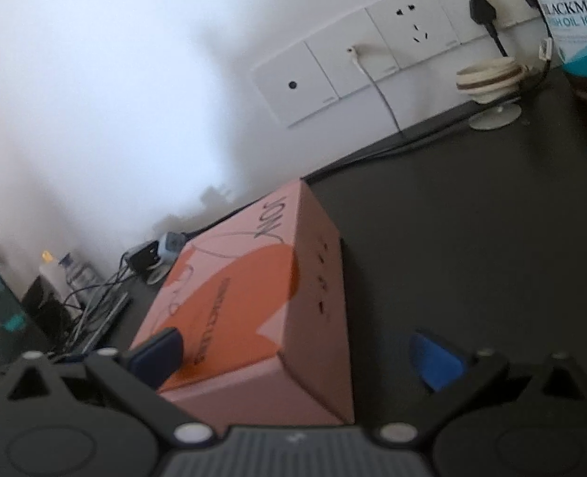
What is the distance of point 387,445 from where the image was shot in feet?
0.17

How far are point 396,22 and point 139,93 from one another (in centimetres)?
37.6

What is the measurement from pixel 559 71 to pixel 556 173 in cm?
23.2

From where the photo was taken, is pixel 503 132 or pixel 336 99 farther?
pixel 336 99

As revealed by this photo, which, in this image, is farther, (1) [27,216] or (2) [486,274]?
(1) [27,216]

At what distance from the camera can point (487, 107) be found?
12.02 inches

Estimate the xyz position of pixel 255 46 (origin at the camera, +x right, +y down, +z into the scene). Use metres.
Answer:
(-0.048, -0.246, 0.397)

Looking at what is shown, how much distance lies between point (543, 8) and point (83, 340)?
661mm

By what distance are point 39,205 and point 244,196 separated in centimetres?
51.8

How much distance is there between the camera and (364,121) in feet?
1.38

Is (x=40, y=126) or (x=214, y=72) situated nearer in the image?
(x=214, y=72)

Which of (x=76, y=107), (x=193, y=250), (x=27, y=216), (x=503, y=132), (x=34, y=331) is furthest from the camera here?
(x=27, y=216)

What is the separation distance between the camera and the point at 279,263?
15.5 centimetres

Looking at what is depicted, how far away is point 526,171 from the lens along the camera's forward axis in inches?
8.17

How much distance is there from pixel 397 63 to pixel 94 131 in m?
0.49

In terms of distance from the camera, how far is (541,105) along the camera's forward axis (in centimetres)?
25.8

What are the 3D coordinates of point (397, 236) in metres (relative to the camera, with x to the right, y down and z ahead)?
(0.074, -0.001, 0.240)

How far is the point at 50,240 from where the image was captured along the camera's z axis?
0.69m

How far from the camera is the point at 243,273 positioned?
0.17 m

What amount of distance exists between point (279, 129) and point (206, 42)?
160 mm

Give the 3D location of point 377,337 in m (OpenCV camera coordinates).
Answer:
(0.045, 0.053, 0.179)

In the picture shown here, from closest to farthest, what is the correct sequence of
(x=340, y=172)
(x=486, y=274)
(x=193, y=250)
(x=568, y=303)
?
(x=568, y=303) < (x=486, y=274) < (x=193, y=250) < (x=340, y=172)

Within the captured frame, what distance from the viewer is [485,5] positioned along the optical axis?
289mm
